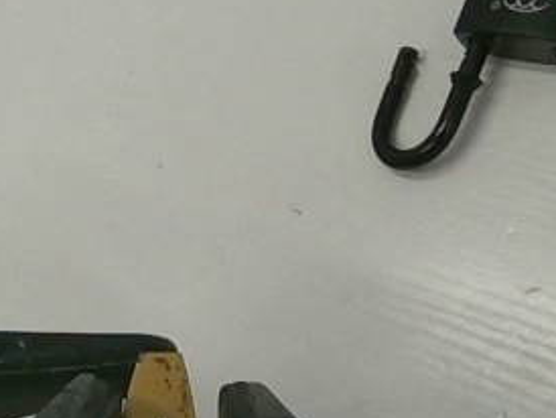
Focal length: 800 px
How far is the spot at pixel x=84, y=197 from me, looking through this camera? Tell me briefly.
It's about 435 millimeters away.
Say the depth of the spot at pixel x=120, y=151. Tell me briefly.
Close to 431 millimeters.
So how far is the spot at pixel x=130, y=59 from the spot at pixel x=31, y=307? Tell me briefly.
The distance is about 150 millimeters.
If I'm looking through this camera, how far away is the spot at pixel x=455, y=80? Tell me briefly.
It's 319 millimeters away.
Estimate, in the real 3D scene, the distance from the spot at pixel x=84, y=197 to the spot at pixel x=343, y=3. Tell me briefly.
Around 170 millimeters.
